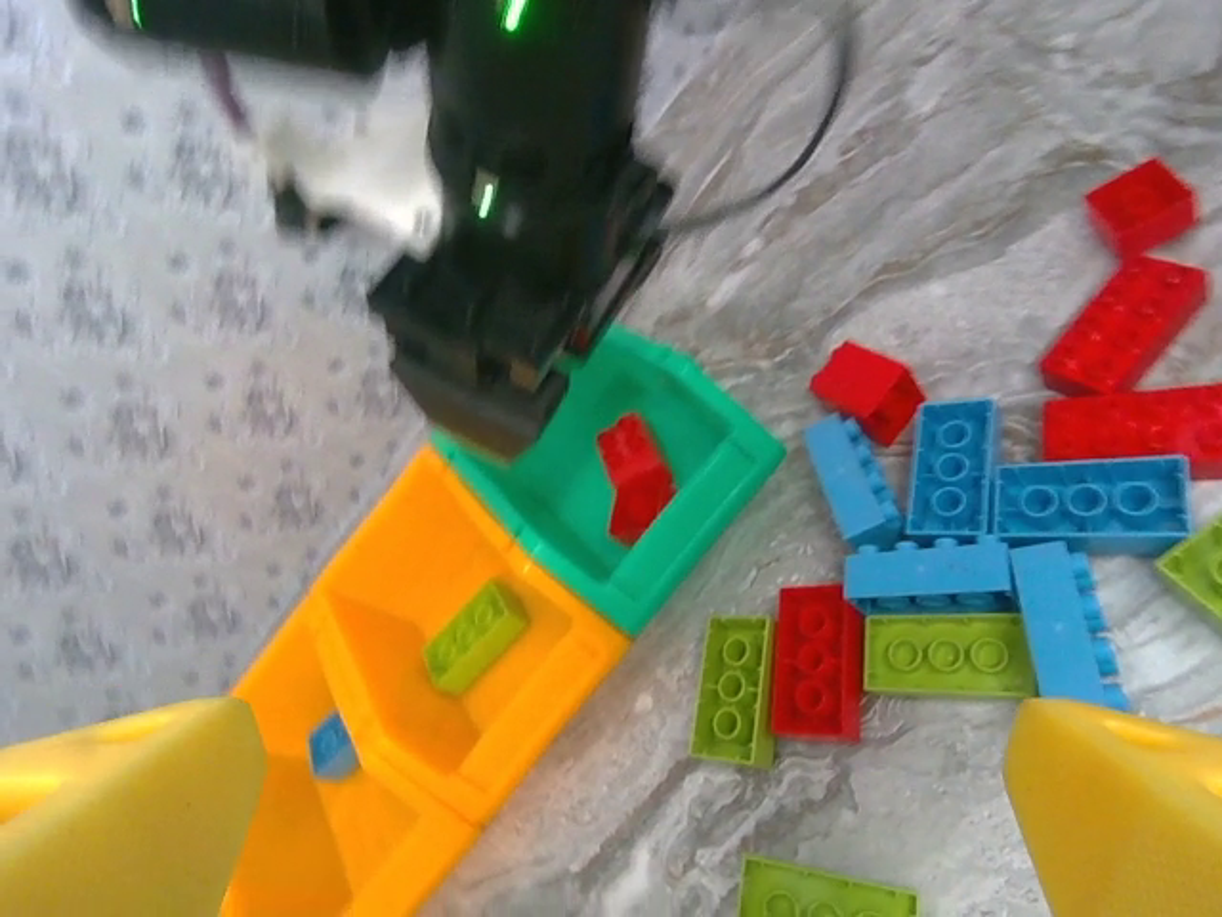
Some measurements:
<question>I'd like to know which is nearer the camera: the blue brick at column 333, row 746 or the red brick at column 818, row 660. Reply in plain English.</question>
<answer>The red brick is nearer.</answer>
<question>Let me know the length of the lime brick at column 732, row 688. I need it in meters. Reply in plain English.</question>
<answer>Looks like 0.064 m.</answer>
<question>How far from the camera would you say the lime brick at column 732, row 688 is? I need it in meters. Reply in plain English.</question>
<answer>About 0.339 m.</answer>
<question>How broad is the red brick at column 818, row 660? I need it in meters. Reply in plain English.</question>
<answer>0.037 m wide.</answer>
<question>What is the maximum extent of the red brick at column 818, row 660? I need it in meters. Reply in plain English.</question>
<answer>Somewhere around 0.065 m.</answer>
